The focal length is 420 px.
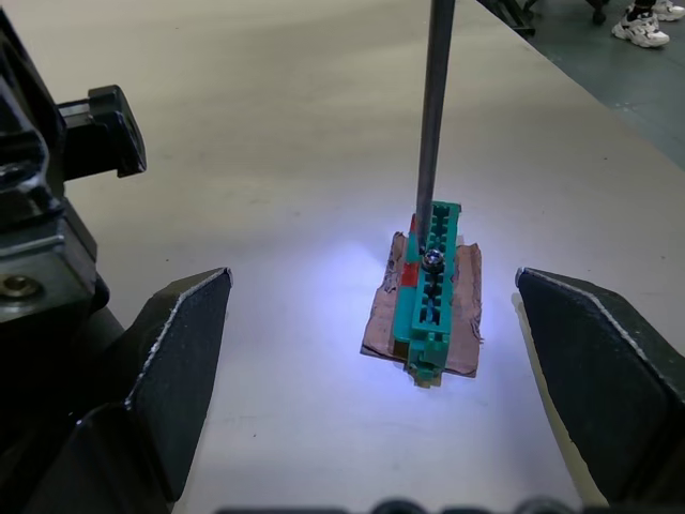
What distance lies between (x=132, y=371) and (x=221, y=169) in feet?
0.346

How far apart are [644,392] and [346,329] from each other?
6.2cm

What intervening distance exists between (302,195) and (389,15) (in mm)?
169

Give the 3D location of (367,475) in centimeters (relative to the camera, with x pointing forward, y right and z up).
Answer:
(8.2, 0.5, -4.3)

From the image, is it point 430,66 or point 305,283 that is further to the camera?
point 305,283

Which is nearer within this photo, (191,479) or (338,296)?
(191,479)

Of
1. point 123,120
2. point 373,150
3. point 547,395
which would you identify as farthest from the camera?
point 373,150

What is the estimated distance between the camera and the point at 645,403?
6.1cm

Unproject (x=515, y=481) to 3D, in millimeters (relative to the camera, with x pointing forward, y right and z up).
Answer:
(79, 33, -43)

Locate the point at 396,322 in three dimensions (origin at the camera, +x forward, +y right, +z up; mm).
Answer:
(98, 12, -16)

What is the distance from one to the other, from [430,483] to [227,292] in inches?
2.48

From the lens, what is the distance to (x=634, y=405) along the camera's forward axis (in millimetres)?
63

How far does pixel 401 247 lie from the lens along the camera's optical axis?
0.385 feet

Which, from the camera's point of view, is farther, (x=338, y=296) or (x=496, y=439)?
(x=338, y=296)

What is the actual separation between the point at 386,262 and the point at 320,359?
0.110 feet

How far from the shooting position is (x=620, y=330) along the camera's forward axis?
6.8 cm

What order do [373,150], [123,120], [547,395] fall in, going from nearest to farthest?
[123,120] < [547,395] < [373,150]

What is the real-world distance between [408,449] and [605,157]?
125mm

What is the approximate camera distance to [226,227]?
0.433 feet

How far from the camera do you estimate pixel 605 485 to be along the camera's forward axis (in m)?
0.068

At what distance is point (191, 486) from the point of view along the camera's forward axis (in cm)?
8.1

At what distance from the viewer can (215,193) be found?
14.4cm

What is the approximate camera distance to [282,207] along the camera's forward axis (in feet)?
0.450
